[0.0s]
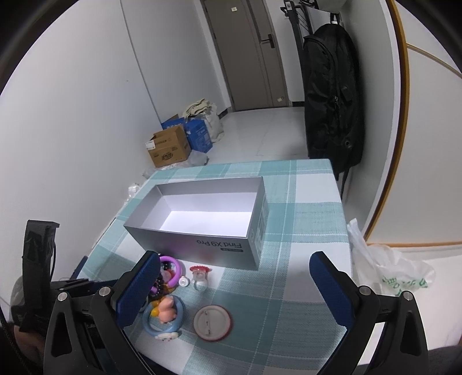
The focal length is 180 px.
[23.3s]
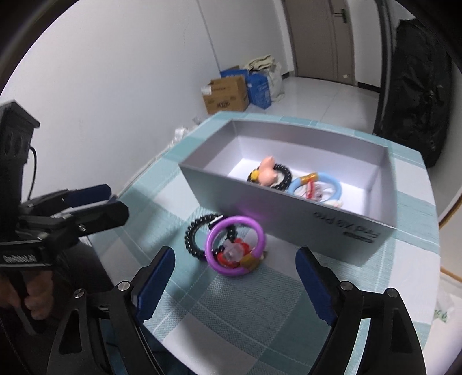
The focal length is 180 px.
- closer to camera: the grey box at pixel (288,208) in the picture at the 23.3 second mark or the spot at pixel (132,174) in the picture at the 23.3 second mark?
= grey box at pixel (288,208) in the picture at the 23.3 second mark
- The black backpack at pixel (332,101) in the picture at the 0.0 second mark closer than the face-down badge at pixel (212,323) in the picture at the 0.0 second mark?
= No
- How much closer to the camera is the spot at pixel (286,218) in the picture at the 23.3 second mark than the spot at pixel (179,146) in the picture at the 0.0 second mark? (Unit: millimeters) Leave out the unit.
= 996
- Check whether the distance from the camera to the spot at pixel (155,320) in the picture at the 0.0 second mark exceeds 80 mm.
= Yes
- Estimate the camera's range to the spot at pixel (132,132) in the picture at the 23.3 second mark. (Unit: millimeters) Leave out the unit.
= 824
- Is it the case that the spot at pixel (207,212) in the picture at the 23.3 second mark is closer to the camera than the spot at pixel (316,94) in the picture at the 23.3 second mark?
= Yes
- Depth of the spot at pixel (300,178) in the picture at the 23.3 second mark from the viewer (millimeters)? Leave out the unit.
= 181
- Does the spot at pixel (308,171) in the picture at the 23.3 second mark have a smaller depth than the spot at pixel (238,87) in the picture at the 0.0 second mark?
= Yes
